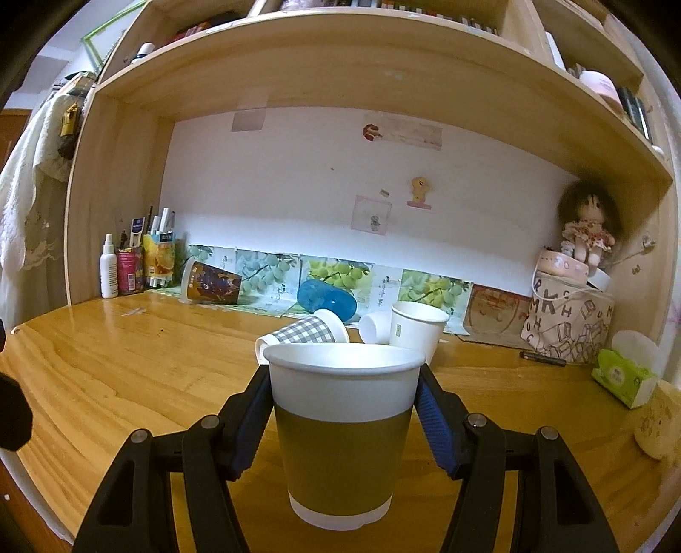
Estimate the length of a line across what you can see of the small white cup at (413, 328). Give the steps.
True size ≈ 6.1 cm
Endpoints: (391, 319), (439, 338)
Apparent size = √((439 - 391)² + (338 - 319)²) = 52 px
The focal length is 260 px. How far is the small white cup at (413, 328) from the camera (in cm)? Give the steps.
Depth = focal length · true size / apparent size = 260 · 6.1 / 52 = 30.5 cm
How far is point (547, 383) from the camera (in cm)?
31.4
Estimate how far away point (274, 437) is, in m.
0.190
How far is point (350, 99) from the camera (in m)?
0.414
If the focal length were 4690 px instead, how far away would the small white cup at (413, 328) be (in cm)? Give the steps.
Depth = focal length · true size / apparent size = 4690 · 6.1 / 52 = 550.2 cm
